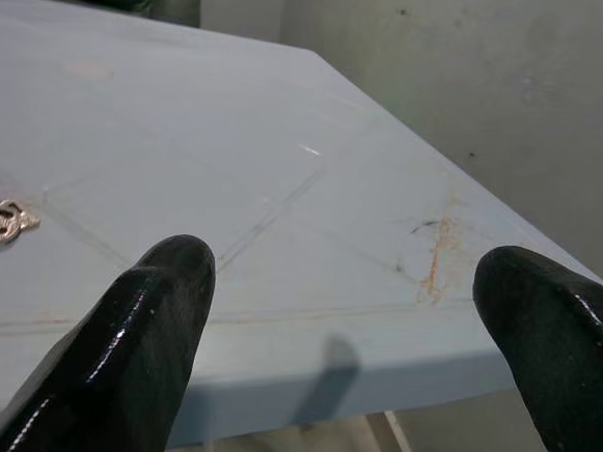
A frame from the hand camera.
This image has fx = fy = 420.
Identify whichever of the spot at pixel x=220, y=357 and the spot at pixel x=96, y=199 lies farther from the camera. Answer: The spot at pixel x=96, y=199
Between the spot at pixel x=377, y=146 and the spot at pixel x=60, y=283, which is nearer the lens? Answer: The spot at pixel x=60, y=283
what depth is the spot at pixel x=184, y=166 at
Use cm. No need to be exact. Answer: Approximately 30 centimeters
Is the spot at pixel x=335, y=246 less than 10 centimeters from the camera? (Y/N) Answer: N
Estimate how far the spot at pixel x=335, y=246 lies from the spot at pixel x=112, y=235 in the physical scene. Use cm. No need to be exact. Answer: Approximately 12 centimeters
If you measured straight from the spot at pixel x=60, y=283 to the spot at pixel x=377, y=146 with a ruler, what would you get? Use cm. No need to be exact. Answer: Approximately 33 centimeters
